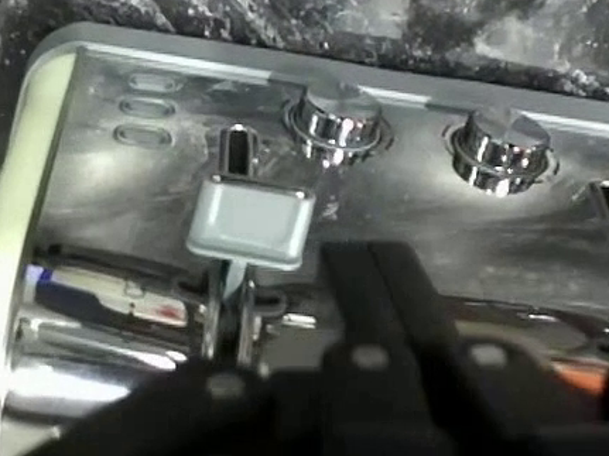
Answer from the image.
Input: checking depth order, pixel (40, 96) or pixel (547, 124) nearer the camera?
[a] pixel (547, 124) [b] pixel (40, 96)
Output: b
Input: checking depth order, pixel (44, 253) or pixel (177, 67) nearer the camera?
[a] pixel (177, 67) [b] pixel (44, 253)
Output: b
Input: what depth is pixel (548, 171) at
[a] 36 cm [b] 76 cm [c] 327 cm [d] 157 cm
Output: a
